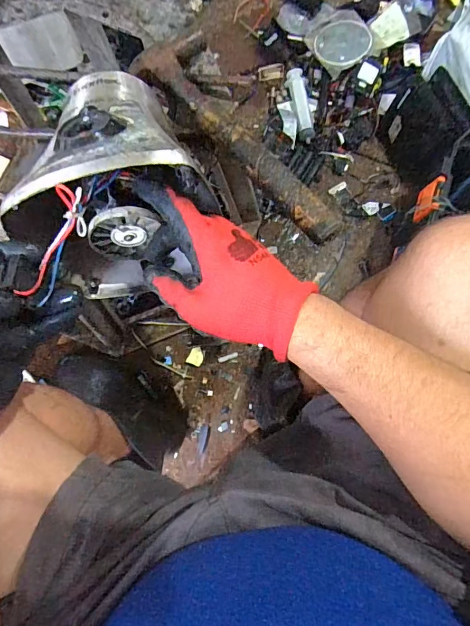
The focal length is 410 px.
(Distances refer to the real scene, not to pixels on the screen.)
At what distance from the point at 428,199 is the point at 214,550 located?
563 mm

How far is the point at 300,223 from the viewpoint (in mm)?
392

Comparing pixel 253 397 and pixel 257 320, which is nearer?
pixel 257 320

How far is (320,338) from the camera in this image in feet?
0.95

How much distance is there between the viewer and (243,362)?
2.601 ft

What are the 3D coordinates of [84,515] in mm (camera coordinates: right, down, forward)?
(-123, 165, 335)

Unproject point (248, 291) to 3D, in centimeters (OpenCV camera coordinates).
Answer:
(1.0, -1.6, 29.9)

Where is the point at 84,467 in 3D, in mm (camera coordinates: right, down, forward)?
(-143, 148, 391)

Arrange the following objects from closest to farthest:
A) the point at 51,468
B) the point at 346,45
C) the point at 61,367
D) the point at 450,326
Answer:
the point at 450,326
the point at 51,468
the point at 61,367
the point at 346,45

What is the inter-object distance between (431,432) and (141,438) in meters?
0.57

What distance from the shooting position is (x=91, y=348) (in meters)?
0.76

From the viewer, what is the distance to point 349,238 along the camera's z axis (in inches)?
32.16

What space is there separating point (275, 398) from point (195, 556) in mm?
369

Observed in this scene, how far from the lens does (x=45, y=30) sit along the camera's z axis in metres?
0.72

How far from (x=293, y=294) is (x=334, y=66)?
2.457 feet

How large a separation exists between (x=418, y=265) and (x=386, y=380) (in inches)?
4.88

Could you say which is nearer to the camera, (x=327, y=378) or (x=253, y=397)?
(x=327, y=378)

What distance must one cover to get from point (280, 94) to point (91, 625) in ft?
2.99

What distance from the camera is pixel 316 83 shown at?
0.86 m

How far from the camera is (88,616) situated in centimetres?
30.4

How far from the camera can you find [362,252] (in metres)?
0.81

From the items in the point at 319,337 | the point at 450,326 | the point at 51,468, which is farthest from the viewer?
the point at 51,468

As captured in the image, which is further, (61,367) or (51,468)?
(61,367)
